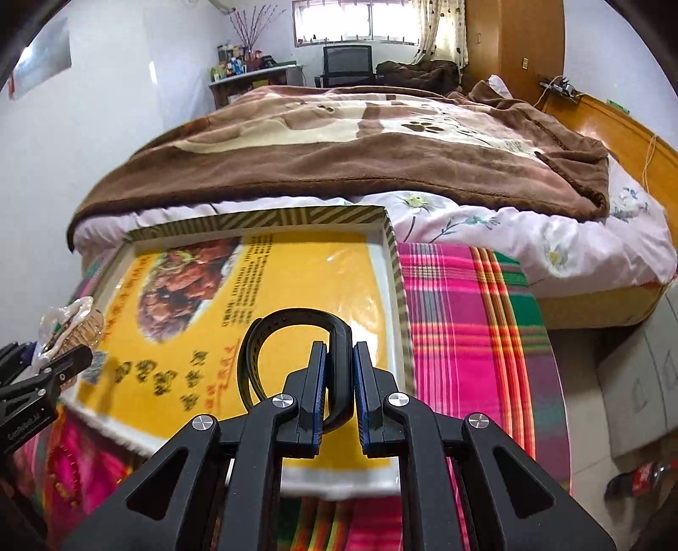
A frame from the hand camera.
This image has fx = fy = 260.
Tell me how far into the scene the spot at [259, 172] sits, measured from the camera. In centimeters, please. 47.3 centimeters
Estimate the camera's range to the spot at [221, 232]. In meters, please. 0.266 meters
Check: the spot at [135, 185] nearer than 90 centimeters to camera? Yes
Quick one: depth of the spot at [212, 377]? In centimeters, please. 16.9 centimeters
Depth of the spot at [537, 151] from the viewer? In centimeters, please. 64.6 centimeters
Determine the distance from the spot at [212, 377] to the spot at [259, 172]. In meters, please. 0.426 meters
